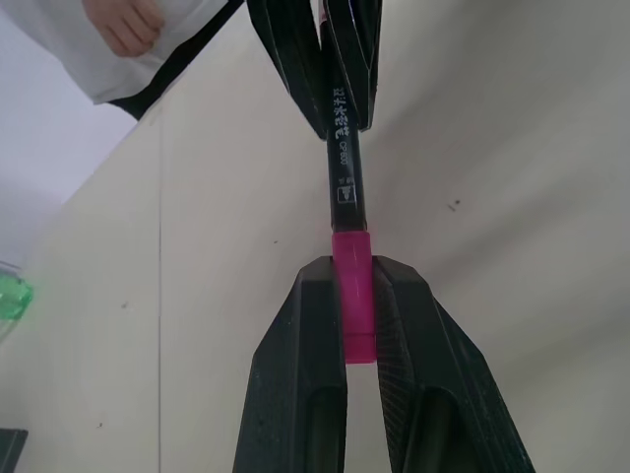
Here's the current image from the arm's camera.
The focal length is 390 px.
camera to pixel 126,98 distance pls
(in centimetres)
~66 centimeters.
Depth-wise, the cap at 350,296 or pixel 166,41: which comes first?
The cap at 350,296.
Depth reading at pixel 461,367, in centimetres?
~6 centimeters.
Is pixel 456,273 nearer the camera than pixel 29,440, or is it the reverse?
Pixel 456,273.
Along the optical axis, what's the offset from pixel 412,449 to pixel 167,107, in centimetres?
~47 centimeters.
